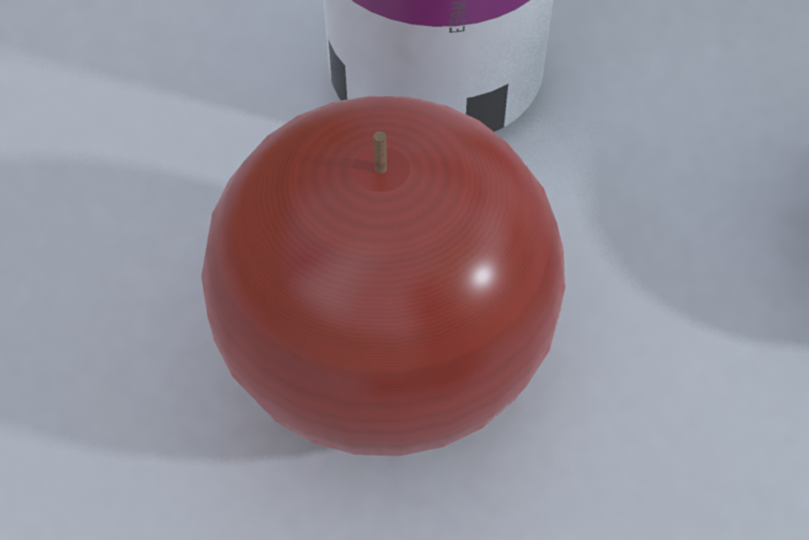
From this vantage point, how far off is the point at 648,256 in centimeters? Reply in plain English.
Along the camera's viewing axis, the point at 648,256 is 31.9 cm out.

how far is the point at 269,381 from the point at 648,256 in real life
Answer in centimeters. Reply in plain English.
Between the point at 648,256 and the point at 269,381, the distance is 12.6 cm.

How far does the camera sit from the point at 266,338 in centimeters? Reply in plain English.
The distance between the lens and the point at 266,338 is 23.6 cm.

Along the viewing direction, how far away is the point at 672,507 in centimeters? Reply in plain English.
Relative to the camera, the point at 672,507 sits at a depth of 27.7 cm.

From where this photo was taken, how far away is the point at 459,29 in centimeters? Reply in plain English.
The point at 459,29 has a depth from the camera of 29.8 cm.

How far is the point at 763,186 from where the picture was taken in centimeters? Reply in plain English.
The estimated depth of the point at 763,186 from the camera is 33.3 cm.

